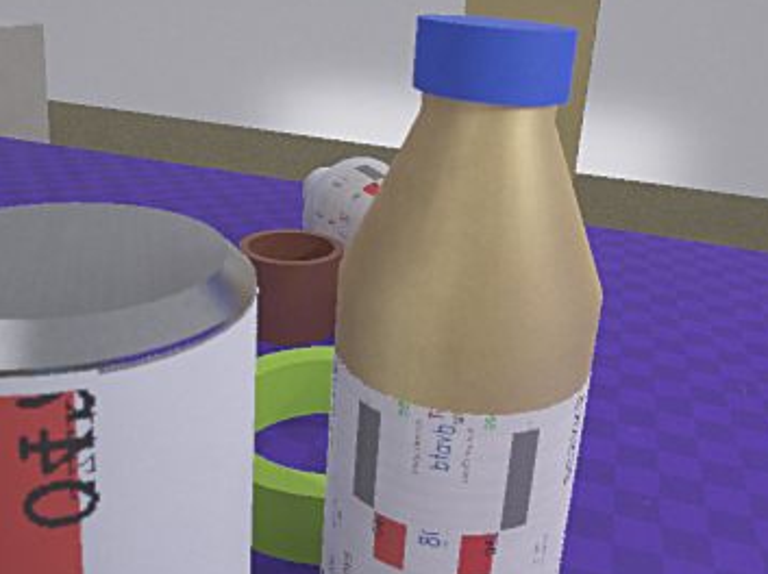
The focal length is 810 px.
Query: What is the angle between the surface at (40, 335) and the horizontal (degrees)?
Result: 45°
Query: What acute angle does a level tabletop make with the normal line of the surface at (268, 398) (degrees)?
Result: 0°
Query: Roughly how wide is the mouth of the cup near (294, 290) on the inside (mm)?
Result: 42 millimeters
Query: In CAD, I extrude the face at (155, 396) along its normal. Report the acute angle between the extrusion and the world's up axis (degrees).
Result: 90°
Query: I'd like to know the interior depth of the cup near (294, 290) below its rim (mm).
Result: 40 millimeters
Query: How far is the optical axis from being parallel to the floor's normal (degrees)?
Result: 68°
